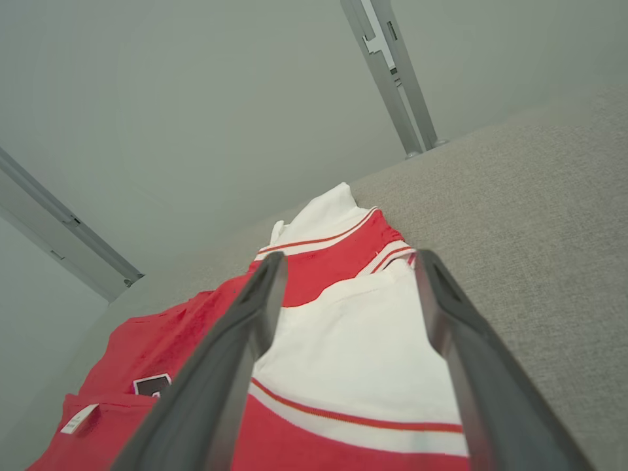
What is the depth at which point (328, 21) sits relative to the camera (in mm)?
613

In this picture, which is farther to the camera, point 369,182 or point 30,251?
point 30,251

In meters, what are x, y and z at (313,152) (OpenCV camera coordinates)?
(0.000, -0.200, 0.779)

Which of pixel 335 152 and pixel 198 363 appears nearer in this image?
pixel 198 363

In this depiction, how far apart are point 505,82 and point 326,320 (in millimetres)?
644

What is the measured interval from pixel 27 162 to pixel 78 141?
203mm

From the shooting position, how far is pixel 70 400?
0.377 metres

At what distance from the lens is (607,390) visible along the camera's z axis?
0.442 feet

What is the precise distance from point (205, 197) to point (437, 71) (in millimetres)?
653

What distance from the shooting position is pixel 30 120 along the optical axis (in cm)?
83.9

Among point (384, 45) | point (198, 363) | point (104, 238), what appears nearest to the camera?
point (198, 363)

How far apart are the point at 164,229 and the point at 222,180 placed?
28.4 cm

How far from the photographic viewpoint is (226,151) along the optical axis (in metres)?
0.814

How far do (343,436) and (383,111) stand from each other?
2.167ft

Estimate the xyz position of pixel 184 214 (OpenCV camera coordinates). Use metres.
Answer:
(-0.371, -0.060, 0.960)

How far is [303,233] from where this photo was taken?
363mm

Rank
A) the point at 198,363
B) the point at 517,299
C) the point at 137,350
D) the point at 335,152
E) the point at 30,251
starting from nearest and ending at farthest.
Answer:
the point at 198,363 → the point at 517,299 → the point at 137,350 → the point at 335,152 → the point at 30,251

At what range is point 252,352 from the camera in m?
0.081

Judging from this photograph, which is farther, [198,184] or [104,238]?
[104,238]

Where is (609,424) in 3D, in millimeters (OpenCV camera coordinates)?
(130, 84, 127)

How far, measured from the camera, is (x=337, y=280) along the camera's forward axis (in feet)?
0.902

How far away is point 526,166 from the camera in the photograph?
273 mm

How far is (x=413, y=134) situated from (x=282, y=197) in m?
0.368
